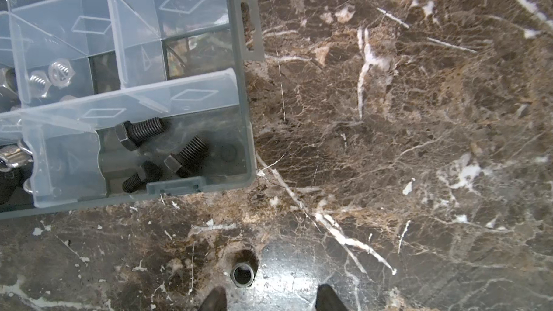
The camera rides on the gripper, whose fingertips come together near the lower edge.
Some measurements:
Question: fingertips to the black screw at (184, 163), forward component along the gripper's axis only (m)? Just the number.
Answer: 0.094

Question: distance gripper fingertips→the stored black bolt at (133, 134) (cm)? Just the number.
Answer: 16.5

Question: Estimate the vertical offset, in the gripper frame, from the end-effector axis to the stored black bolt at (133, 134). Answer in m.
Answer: up: 0.043

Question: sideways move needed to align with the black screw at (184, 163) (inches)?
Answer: left: 2.9

